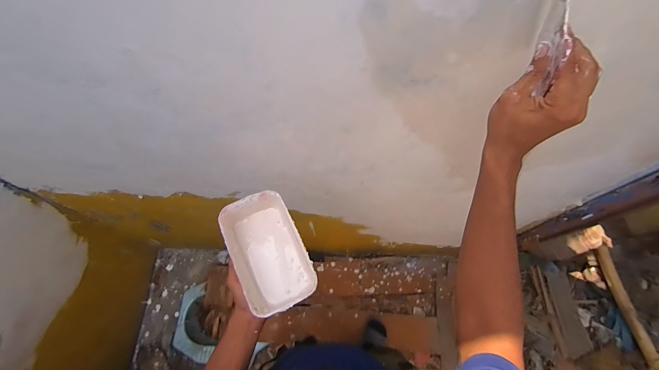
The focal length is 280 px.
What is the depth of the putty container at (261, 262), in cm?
48.0
